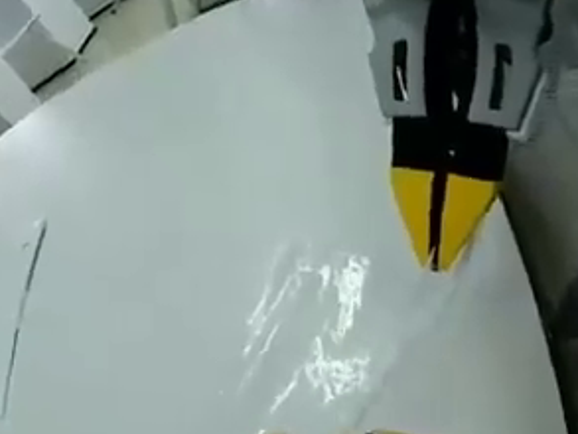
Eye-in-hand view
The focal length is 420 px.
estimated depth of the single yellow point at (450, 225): 17.1 centimetres.
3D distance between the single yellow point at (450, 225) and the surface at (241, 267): 23.0 centimetres.
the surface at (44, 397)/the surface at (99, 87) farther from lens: The surface at (99, 87).
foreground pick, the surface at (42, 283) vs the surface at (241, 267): The surface at (241, 267).
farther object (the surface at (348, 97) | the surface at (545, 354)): The surface at (348, 97).
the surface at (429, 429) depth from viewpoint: 23.4 centimetres.
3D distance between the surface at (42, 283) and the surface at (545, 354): 56.0 centimetres.
